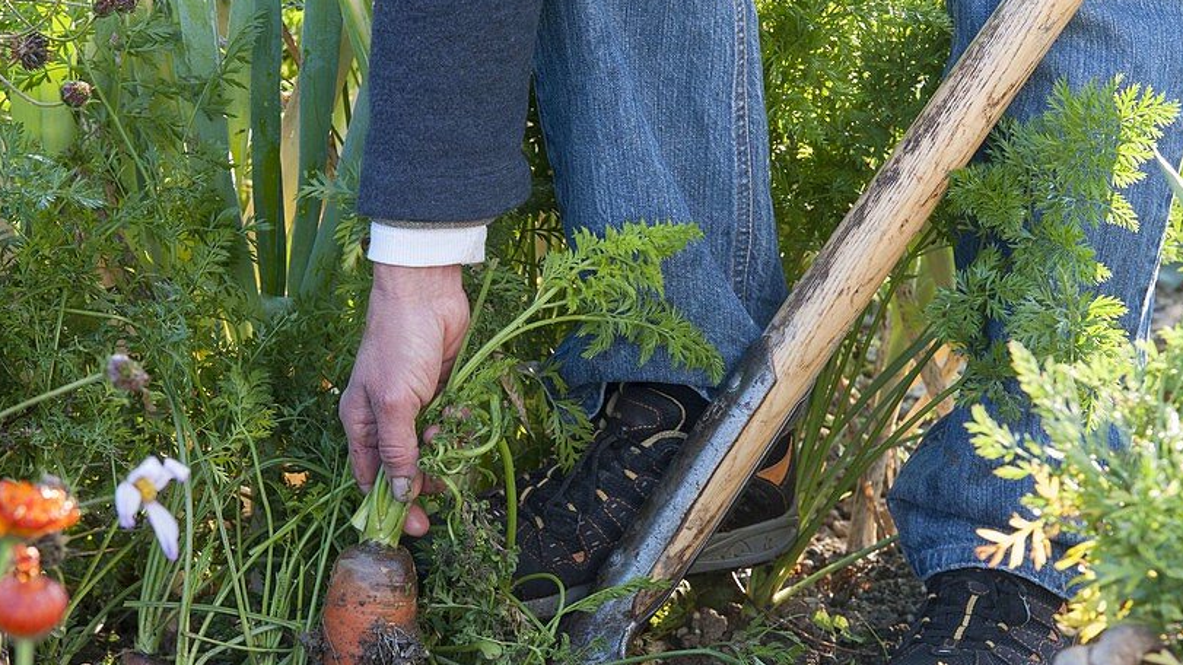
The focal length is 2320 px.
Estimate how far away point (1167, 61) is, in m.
1.847
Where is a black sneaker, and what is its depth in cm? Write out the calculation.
Location: (625, 486)
Opposite edges: (518, 528), (791, 461)
Apparent span = sqrt((791 - 518)**2 + (528 - 461)**2) = 281 px
Real span ~ 22.8 cm
Distance from the camera = focal length * real span / apparent span = 2320 * 22.8 / 281 = 188.2 cm
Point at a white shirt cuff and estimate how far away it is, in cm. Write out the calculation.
Location: (426, 245)
Opposite edges: (368, 245), (483, 244)
Apparent span = sqrt((483 - 368)**2 + (245 - 244)**2) = 115 px
Real span ~ 8.4 cm
Distance from the camera = focal length * real span / apparent span = 2320 * 8.4 / 115 = 169.5 cm
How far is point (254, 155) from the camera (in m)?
1.863
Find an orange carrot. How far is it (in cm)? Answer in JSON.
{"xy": [371, 649], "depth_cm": 171.2}
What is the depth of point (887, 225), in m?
1.797
